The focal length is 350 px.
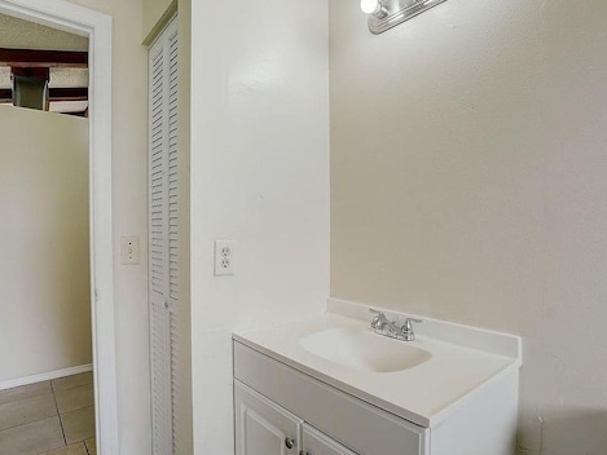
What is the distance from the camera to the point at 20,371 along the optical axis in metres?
2.78

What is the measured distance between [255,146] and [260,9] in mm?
535

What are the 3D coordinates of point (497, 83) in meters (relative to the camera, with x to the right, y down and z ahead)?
(0.60, -0.44, 1.08)

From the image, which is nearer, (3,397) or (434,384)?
(434,384)

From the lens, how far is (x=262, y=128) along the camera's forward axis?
1.39 meters

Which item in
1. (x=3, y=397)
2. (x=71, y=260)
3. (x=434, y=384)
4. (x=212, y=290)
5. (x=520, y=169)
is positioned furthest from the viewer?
(x=71, y=260)

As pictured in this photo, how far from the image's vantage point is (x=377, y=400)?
2.63 ft

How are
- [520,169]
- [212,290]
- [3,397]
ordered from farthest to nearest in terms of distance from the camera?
[3,397]
[212,290]
[520,169]

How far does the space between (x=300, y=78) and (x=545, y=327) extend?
50.8 inches

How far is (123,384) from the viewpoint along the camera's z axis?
63.5 inches

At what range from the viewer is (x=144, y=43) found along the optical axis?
1.69m

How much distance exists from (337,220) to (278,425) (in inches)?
33.8

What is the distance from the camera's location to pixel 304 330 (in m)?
1.36

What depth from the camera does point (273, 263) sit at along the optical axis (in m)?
1.42

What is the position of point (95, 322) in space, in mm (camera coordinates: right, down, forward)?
(-905, 418, 1556)

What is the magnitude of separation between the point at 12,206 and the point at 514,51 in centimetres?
334

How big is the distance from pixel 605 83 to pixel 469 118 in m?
0.35

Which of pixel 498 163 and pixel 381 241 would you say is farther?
pixel 381 241

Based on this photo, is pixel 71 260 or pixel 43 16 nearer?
pixel 43 16

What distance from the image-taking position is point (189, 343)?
3.99ft

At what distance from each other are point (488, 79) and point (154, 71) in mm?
1387

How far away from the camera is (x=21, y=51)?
8.12 feet

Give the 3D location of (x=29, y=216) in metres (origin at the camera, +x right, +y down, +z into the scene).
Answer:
(-2.14, -0.08, 2.83)
